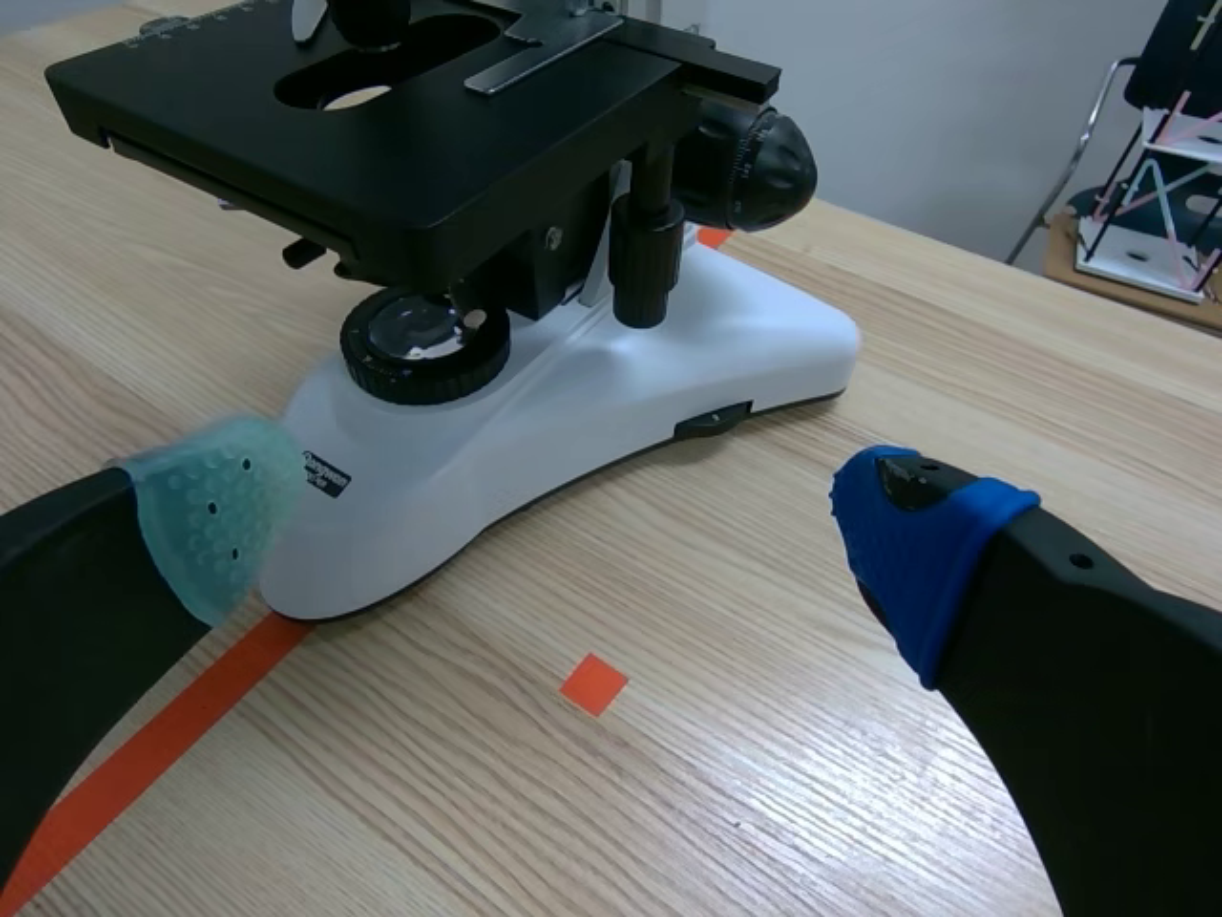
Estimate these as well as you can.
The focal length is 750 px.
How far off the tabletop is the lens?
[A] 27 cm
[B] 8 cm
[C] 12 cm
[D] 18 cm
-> [A]
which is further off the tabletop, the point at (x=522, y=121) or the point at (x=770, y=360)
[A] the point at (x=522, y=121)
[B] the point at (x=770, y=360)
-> [A]
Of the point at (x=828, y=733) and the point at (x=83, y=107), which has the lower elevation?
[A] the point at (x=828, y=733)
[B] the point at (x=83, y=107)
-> [A]
